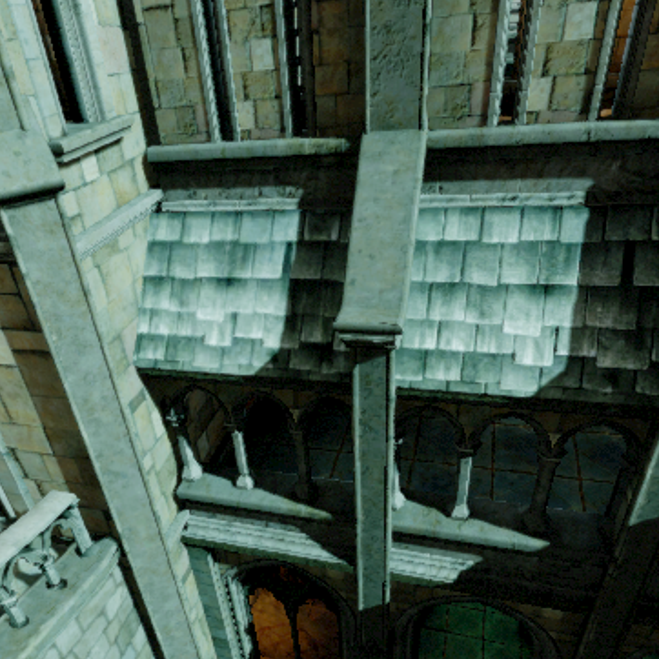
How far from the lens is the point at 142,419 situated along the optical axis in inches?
311

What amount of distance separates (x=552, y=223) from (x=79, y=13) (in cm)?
551

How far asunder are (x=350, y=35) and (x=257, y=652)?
35.7 ft

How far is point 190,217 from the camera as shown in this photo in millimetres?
7925

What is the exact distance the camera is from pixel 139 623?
8324 mm

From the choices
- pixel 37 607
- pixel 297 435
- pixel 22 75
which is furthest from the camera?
pixel 297 435

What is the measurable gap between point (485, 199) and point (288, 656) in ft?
33.3

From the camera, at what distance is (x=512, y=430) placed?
11275mm

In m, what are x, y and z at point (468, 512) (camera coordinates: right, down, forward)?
(1.89, 2.57, 7.95)

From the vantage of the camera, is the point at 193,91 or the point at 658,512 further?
the point at 193,91

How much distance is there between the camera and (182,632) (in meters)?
8.52

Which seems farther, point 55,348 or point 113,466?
point 113,466

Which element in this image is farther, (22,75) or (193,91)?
(193,91)

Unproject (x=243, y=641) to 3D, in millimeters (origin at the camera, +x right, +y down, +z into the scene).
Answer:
(-1720, 6254, 10628)

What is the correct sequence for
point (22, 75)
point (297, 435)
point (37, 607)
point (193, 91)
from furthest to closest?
point (297, 435) > point (193, 91) > point (37, 607) > point (22, 75)

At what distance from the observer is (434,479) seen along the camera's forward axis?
33.2ft

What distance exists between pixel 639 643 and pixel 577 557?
2069 mm

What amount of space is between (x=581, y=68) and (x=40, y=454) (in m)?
7.46

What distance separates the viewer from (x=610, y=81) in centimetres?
925

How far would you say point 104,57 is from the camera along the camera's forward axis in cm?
704

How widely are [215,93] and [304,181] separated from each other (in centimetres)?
145

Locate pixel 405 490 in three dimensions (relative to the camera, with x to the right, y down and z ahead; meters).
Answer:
(1.10, 2.44, 8.53)

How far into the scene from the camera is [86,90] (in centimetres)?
685
